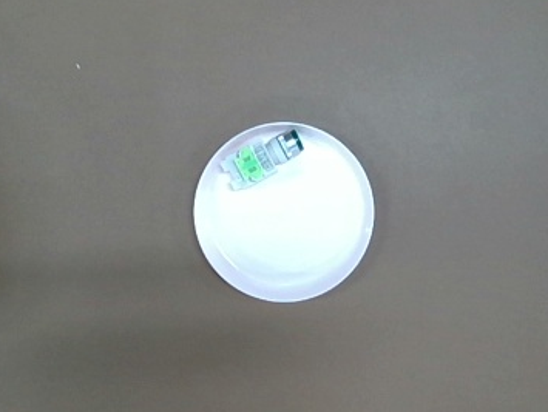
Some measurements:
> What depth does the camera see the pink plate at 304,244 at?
62.6 cm.
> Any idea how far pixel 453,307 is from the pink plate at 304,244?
17.3 cm.
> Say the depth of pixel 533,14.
60.6 cm.
